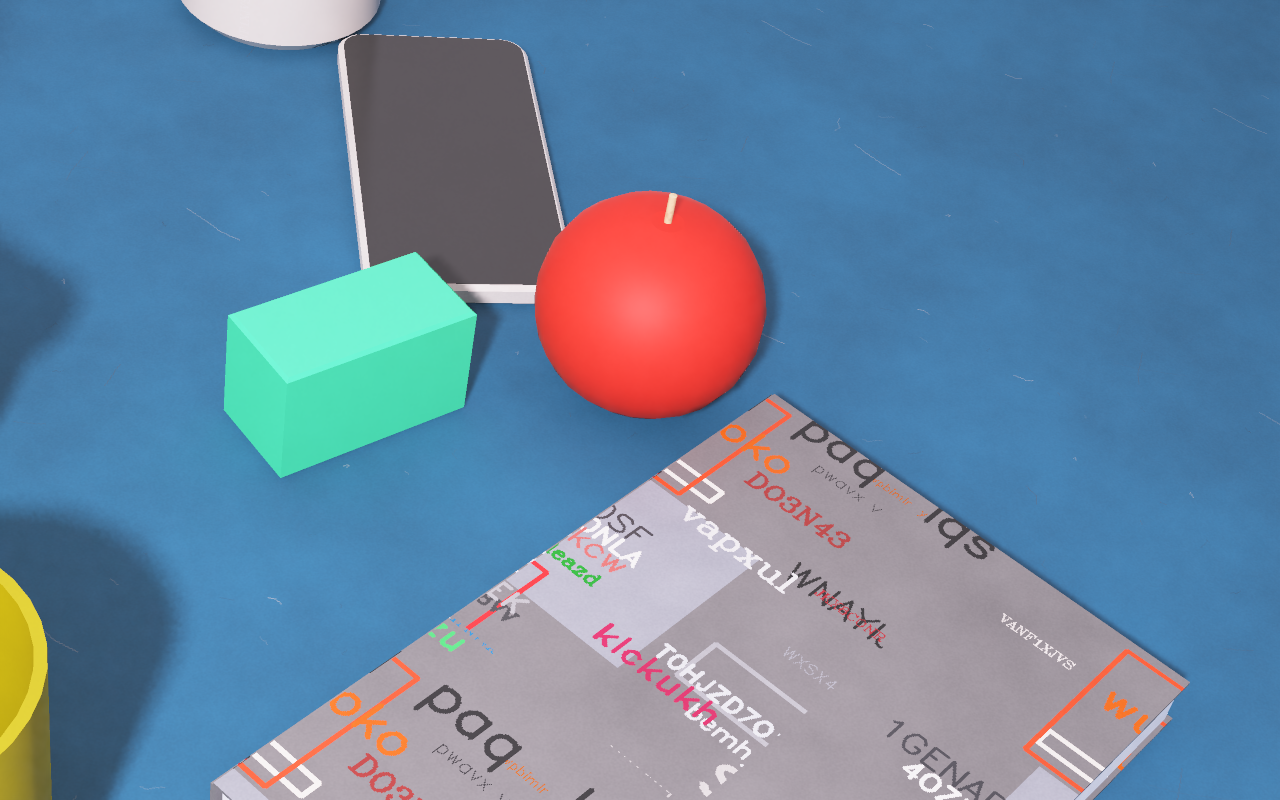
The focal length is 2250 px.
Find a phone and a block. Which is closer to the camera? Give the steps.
Phone: at (449, 160), depth ≈ 79.8 cm
Block: at (347, 362), depth ≈ 66.5 cm
Comparison: 66.5 < 79.8
Answer: block
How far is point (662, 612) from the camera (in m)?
0.64
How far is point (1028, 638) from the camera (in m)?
0.66
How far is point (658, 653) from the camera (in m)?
0.63
